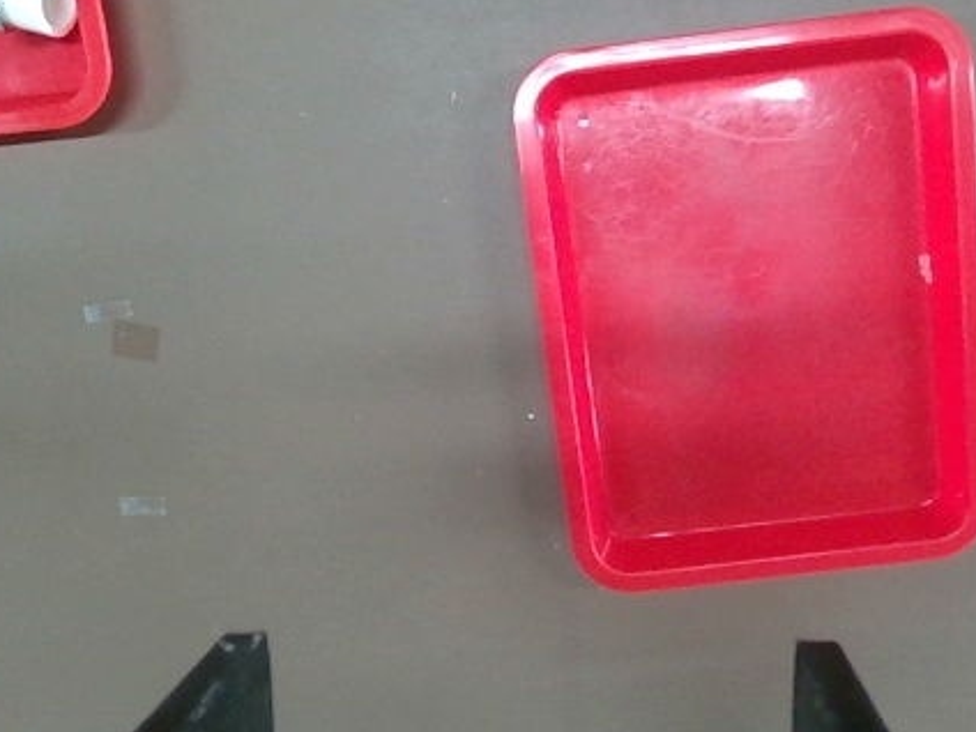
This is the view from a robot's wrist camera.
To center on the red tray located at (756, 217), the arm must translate right.
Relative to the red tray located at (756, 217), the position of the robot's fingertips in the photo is lower.
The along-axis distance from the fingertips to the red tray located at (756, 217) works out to 40 centimeters.
